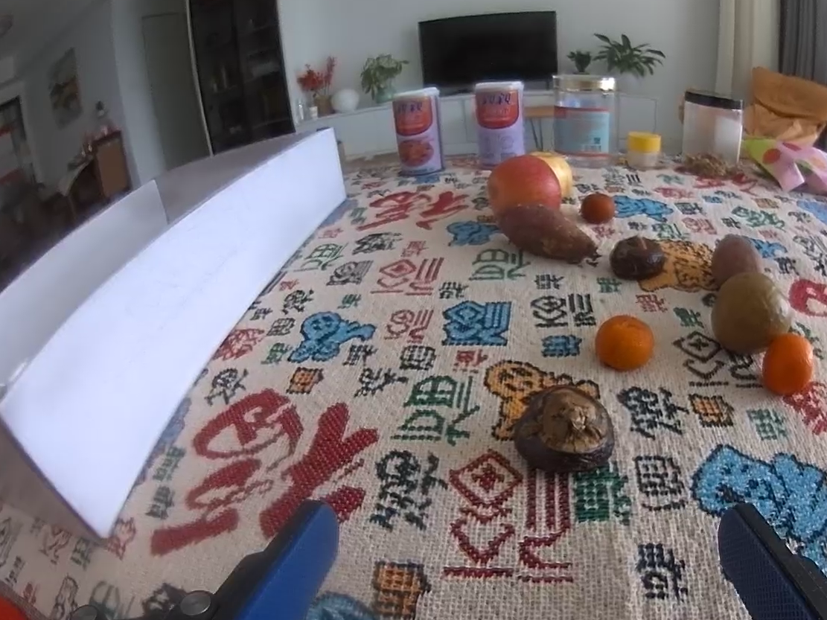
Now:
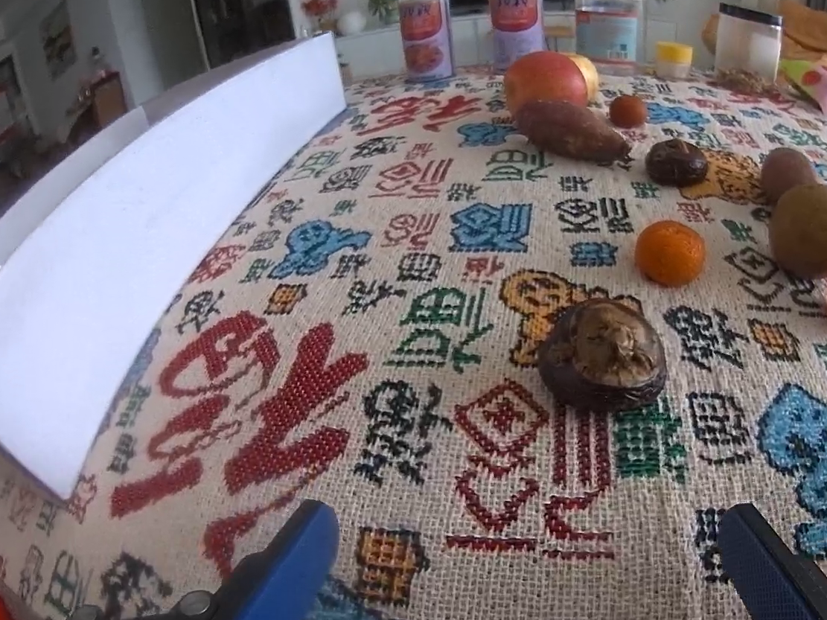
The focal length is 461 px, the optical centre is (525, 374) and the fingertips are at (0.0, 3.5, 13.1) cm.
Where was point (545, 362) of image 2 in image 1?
[519, 436]
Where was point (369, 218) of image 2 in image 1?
[373, 312]
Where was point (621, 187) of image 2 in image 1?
[588, 283]
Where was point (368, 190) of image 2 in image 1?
[371, 286]
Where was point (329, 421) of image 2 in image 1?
[348, 482]
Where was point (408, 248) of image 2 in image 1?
[408, 341]
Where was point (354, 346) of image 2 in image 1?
[366, 423]
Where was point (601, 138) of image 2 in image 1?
[571, 240]
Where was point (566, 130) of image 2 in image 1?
[541, 233]
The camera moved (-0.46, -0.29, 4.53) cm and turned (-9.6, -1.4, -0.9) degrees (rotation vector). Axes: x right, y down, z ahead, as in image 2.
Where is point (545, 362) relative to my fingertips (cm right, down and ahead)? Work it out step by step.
In image 1: (519, 436)
Lens distortion: small
Corrected for the turn = (519, 436) rotated by (9.6, 1.4, 0.9) degrees = (530, 358)
Shift in x = 530 - 545 = -15 px
Pixels from centre = 530 - 525 = 5 px
Depth = (focal length × move right - pixels from centre × move ahead) / shift = (461 × (-0.46) - 5 × 4.53) / (-15) = (-212.06 - 22.65) / (-15) = -234.71 / (-15) = 15.6 cm
Right of the camera = (x - centre x) × depth / focal length = (545 - 525) × 15.6 / 461 = 0.7 cm
Down from the camera = (y - centre y) × depth / focal length = (362 - 374) × 15.6 / 461 = -0.4 cm
From the fingertips = (right, down, depth) - fingertips = (0.7, -0.4, 15.6) - (0.0, 3.5, 13.1) = (0.7, -3.9, 2.5) cm
If I closed now, would that point be between the fingertips? no
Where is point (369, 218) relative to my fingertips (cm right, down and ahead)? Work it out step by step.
In image 1: (373, 312)
Lens distortion: too large to triangulate
Estimated depth ≈ 24.9 cm
Right of the camera ≈ -9.2 cm
Down from the camera ≈ -9.2 cm
From the fingertips = (right, down, depth) - fingertips = (-9.2, -9.2, 24.9) - (0.0, 3.5, 13.1) = (-9.2, -12.7, 11.8) cm
If I closed now, would that point be between the fingertips? no
